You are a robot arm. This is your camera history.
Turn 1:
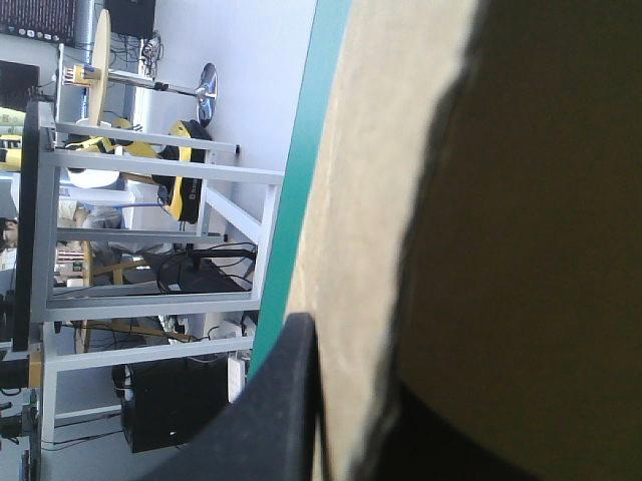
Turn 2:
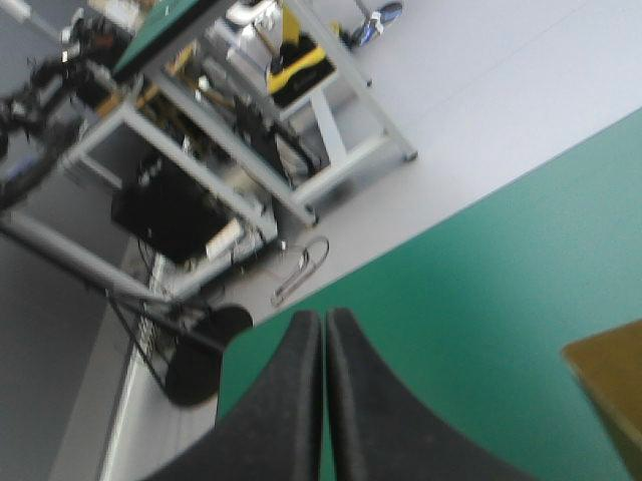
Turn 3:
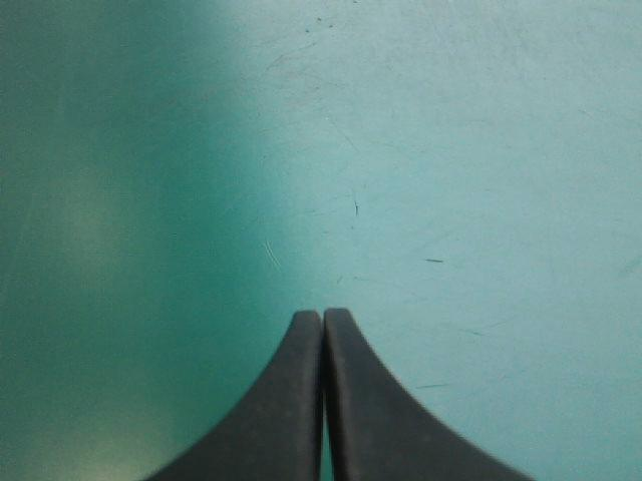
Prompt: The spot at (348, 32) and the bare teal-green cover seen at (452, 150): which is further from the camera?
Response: spot at (348, 32)

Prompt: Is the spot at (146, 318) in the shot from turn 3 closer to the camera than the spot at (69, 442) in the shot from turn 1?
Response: yes

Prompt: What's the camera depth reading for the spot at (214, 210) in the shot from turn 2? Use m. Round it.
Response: 2.5

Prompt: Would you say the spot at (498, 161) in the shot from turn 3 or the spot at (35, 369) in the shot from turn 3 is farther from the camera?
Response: spot at (498, 161) in the shot from turn 3

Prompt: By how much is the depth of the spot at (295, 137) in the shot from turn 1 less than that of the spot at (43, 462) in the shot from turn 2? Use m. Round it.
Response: 1.7

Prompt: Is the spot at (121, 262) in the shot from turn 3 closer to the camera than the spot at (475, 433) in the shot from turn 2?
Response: yes

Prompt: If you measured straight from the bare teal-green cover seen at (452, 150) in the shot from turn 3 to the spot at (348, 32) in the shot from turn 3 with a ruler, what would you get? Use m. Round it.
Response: 0.1

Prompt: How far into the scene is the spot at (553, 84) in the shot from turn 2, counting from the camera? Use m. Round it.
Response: 2.1

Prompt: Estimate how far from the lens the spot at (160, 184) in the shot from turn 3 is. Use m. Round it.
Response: 0.3

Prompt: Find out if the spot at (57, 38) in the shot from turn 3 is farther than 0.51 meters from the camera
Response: no

